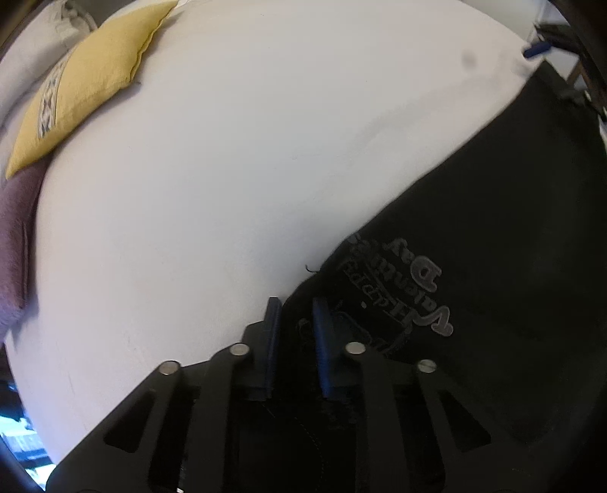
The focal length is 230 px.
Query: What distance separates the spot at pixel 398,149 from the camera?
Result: 141 mm.
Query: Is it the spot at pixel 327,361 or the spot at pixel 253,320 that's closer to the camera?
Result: The spot at pixel 327,361.
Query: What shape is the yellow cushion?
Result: Rectangular
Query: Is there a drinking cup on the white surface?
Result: No, there isn't one.
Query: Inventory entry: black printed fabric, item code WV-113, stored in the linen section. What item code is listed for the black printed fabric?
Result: The item code listed is WV-113.
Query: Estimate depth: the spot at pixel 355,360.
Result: 74 mm.
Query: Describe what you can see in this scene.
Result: A dark gripper reaches over a piece of black fabric with grey lettering, lying on a broad white surface that looks like a bed. Cushions, including a yellow one and a purple one, sit along the left side. Part of another dark device with a blue tip shows at the upper right.
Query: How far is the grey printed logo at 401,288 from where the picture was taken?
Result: 122 mm.
